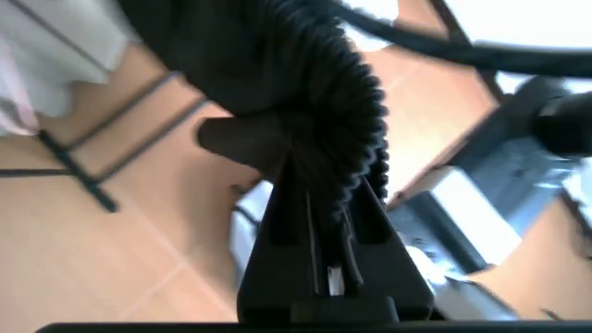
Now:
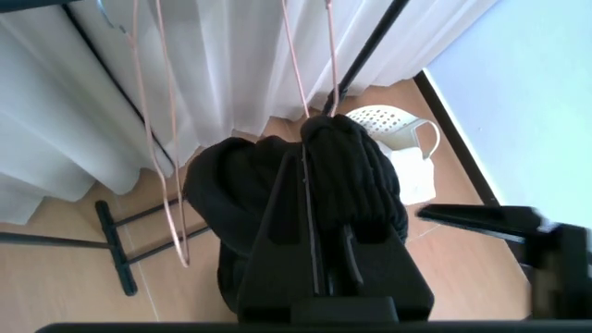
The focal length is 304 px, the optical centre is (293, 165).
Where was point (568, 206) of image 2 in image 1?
[540, 13]
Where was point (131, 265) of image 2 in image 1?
[102, 185]
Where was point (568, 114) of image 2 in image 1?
out of view
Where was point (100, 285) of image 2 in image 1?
[79, 210]
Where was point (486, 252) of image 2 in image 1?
[458, 88]
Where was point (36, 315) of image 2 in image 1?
[28, 251]
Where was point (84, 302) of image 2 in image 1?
[70, 228]
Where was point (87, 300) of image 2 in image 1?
[72, 226]
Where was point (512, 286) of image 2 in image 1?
[484, 114]
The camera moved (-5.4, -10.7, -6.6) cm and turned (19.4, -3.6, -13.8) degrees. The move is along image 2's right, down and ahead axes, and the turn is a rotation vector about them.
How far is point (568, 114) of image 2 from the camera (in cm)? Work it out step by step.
Same point in image 1: out of view, so can't triangulate
Estimated depth ≈ 114.2 cm
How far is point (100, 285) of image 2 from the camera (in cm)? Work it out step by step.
Same point in image 1: (79, 210)
Lens distortion: small
Without the rotation = (79, 210) rotated by (-19.4, 3.6, 13.8) degrees = (73, 264)
Parallax in x = 73 - 100 = -27 px
Pixels from centre = 73 - 293 = -220 px
Depth = (focal length * move right - pixels from centre * move ahead) / parallax = (304 * (-5.4) - (-220) * (-6.6)) / (-27) = (-1641.6 - 1452) / (-27) = -3093.6 / (-27) = 114.6 cm
